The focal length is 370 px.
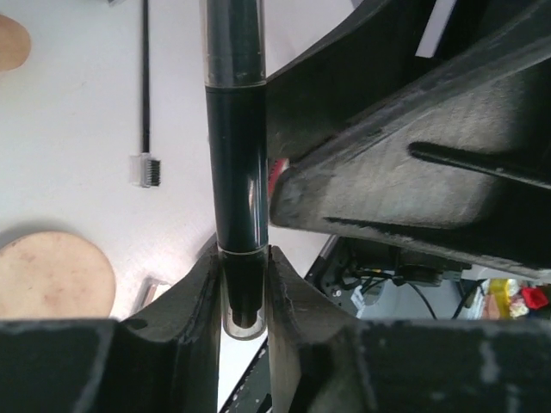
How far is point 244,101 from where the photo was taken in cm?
9.4

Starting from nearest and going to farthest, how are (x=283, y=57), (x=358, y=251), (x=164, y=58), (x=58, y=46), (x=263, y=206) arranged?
1. (x=263, y=206)
2. (x=58, y=46)
3. (x=164, y=58)
4. (x=283, y=57)
5. (x=358, y=251)

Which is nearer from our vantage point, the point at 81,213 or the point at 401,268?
the point at 81,213

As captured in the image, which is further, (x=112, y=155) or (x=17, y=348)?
(x=112, y=155)

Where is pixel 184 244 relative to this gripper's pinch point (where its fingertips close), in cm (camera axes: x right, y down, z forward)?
(-7.2, 1.7, 18.8)

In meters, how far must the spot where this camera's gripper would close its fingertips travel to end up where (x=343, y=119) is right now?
0.066

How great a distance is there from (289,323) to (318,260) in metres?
0.416

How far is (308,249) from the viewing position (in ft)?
1.543

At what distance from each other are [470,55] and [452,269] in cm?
36.7

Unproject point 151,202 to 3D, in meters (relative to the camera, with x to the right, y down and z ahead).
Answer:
(-0.108, -0.003, 0.312)

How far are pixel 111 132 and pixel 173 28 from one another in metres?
0.119

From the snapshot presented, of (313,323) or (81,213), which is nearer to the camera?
(313,323)

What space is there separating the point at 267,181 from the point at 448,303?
728 mm

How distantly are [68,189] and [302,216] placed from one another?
23.9 centimetres

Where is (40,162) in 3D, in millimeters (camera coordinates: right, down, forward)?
(-167, -31, 250)

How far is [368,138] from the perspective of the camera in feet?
0.273

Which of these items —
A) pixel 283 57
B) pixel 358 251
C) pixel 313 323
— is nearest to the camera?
pixel 313 323

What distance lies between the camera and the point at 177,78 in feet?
1.101

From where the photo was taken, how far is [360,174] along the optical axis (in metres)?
0.087

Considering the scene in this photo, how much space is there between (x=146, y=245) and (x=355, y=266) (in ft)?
1.015

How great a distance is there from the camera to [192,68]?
1.140 ft

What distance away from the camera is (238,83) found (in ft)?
0.302

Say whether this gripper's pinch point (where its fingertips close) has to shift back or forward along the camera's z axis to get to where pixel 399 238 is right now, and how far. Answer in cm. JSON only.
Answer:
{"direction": "back", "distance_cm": 5.1}

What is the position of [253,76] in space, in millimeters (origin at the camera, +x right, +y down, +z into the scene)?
(-6, -33, 93)

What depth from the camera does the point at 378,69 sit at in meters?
0.147

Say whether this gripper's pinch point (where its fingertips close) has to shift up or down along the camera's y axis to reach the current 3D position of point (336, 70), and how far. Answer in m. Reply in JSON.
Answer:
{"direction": "up", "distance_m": 0.069}

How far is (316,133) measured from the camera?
0.149 m
